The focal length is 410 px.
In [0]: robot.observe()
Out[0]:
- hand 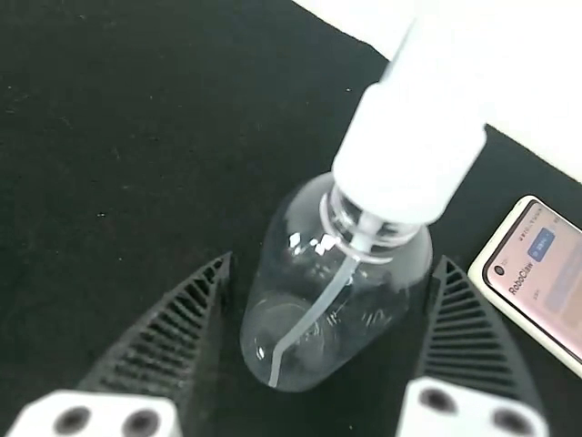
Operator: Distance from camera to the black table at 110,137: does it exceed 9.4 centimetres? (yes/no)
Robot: yes
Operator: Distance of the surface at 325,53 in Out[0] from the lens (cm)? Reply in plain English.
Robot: I'd say 29.3 centimetres.
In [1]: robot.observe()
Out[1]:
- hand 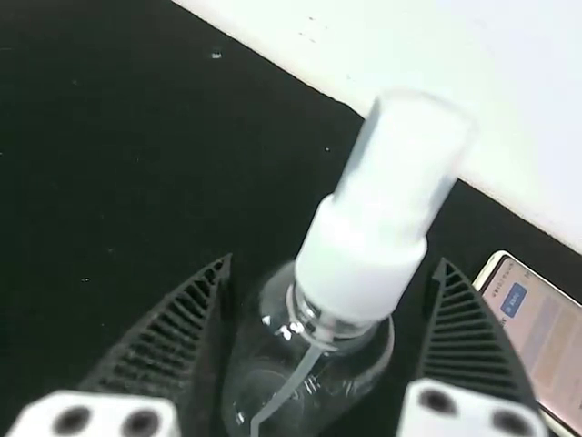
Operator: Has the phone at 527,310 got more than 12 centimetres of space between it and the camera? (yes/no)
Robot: yes
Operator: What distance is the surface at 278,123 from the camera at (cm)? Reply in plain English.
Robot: 29.2 centimetres.
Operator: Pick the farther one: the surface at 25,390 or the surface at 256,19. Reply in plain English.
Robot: The surface at 256,19, I'd say.
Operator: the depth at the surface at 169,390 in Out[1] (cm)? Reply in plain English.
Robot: It's roughly 8.4 centimetres from the lens.
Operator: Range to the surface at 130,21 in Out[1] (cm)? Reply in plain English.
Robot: Somewhere near 33.6 centimetres.
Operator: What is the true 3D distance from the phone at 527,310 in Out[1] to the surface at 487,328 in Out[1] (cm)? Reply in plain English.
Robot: That's roughly 15.4 centimetres.
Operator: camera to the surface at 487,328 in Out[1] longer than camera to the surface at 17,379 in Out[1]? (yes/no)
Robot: no
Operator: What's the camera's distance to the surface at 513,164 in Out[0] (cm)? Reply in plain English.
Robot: Around 26.4 centimetres.
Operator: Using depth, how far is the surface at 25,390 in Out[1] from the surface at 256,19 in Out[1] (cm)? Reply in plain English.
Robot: My estimate is 31.0 centimetres.
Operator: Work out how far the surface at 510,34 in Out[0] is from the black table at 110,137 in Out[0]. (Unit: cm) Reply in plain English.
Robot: Around 25.2 centimetres, point to point.
